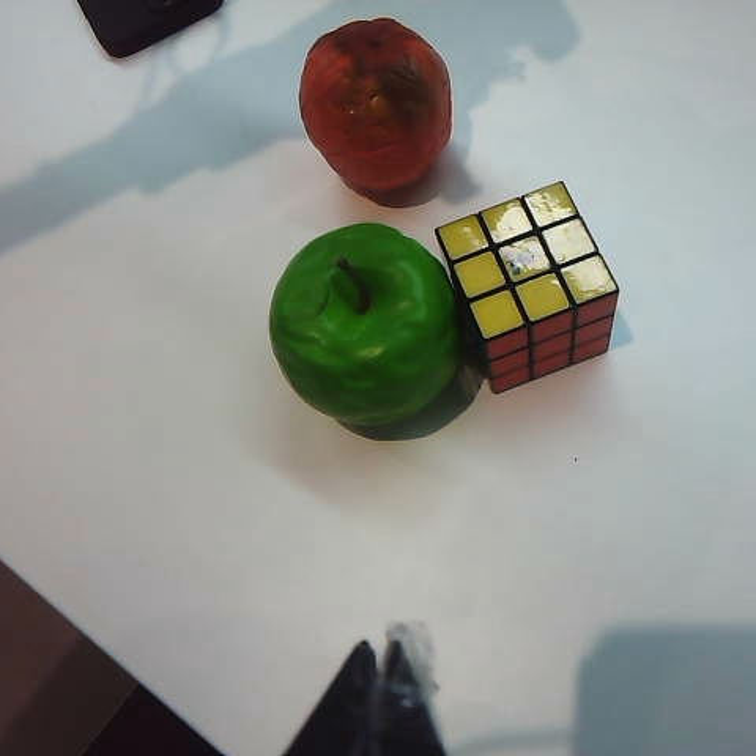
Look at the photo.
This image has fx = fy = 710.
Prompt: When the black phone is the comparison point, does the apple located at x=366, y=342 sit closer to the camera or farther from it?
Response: closer

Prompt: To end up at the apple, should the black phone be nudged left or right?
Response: right

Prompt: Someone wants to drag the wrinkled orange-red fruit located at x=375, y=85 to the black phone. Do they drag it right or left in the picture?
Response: left

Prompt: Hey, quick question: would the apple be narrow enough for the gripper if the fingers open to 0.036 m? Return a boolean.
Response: false

